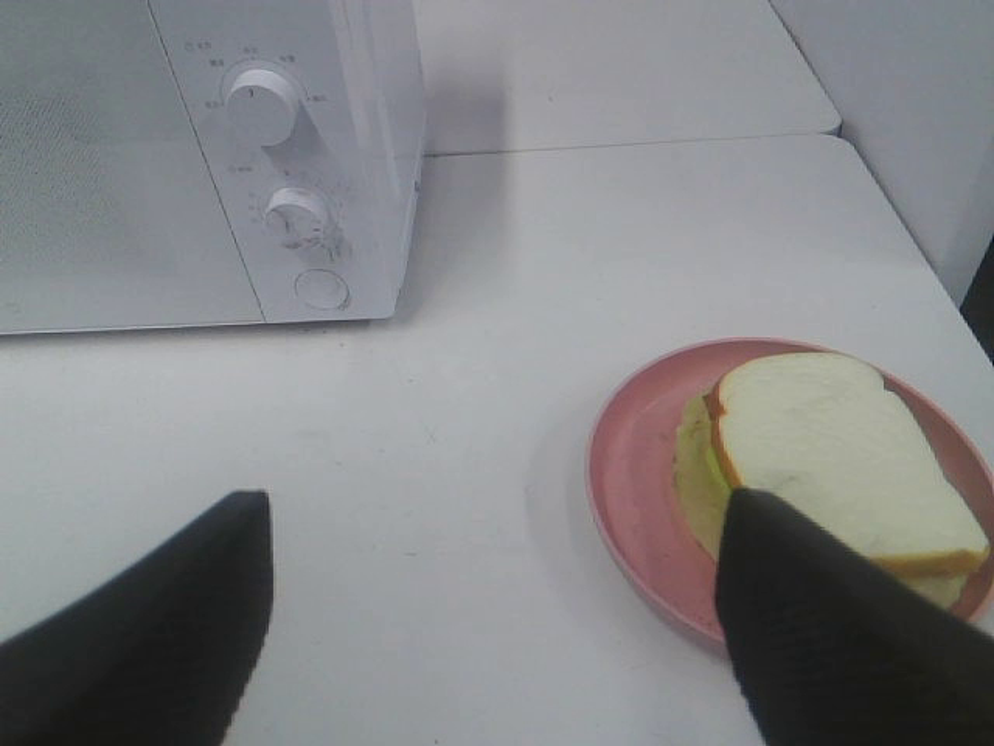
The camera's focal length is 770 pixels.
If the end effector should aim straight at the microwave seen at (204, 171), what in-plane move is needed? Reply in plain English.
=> Needs 0.167 m to the left and 0.001 m up to point at the microwave seen at (204, 171).
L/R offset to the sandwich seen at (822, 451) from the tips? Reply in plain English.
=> From here, 0.171 m to the right.
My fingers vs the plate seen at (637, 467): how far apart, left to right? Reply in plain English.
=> Approximately 0.088 m to the right.
